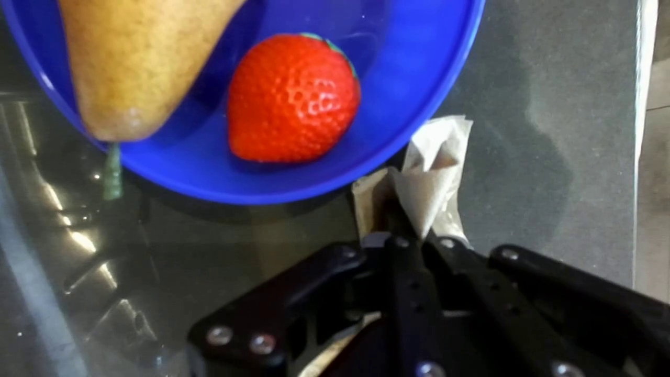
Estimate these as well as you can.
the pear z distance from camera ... 100 mm
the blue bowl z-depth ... 128 mm
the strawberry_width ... 43 mm
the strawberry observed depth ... 114 mm
